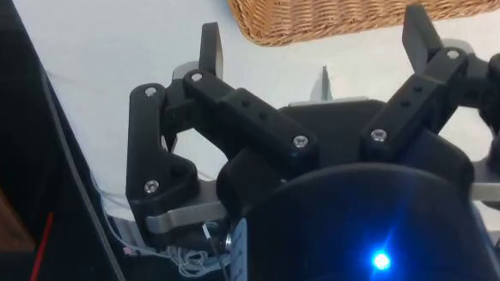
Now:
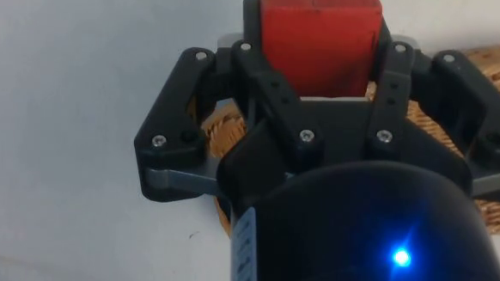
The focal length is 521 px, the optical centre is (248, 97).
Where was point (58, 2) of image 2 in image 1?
out of view
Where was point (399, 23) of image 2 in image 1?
out of view
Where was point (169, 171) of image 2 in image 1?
moved
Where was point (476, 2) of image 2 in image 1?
out of view
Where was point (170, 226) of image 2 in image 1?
[192, 29]
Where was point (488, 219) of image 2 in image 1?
[459, 2]
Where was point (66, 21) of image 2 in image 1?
out of view
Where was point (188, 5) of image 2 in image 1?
out of view
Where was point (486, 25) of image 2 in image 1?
out of view
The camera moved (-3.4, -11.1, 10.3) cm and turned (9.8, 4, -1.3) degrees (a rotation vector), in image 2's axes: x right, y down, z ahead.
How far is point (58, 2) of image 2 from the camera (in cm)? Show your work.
In image 1: out of view, so can't triangulate
Estimated depth ≈ 39.7 cm
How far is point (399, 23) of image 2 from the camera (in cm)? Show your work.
In image 1: out of view, so can't triangulate
Estimated depth ≈ 41.5 cm
